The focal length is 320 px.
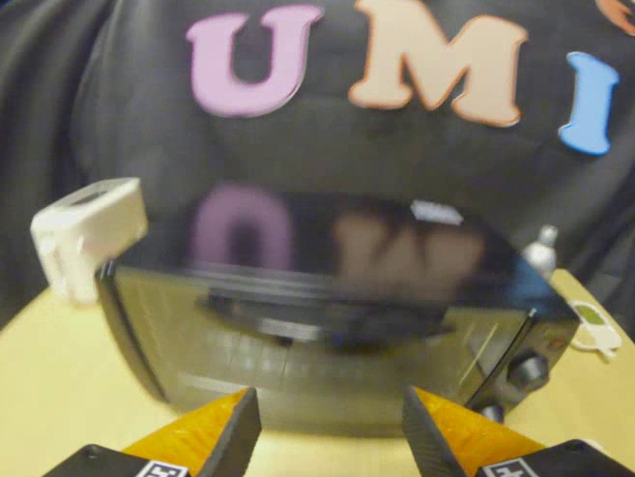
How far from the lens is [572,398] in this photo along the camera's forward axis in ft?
0.822

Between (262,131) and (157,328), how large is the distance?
52.2 centimetres

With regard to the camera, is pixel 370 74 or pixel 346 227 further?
pixel 370 74

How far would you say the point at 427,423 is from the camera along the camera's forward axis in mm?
94

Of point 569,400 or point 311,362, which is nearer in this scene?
point 311,362

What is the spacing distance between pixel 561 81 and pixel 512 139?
0.230 m

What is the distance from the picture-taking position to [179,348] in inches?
7.33

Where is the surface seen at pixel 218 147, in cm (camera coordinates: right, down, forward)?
(-20.8, -22.3, 62.2)

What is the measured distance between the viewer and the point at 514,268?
0.204 metres

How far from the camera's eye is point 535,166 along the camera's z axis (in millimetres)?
549

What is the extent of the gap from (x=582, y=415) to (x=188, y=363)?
439mm

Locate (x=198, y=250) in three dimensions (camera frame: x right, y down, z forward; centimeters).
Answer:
(-7.7, 0.7, 19.5)

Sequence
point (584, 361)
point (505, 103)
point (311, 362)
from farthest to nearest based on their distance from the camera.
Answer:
point (505, 103) > point (584, 361) > point (311, 362)

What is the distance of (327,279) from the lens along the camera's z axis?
0.171 metres

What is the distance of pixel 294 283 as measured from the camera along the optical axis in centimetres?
16.5

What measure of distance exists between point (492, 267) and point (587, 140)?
2.098 feet

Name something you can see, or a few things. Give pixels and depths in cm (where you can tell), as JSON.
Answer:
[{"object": "black toaster oven", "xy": [332, 338], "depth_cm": 15.9}, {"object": "small silvery shaker", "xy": [541, 250], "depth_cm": 35.8}, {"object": "pale wooden table", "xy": [33, 415]}]

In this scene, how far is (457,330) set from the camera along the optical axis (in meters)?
0.160
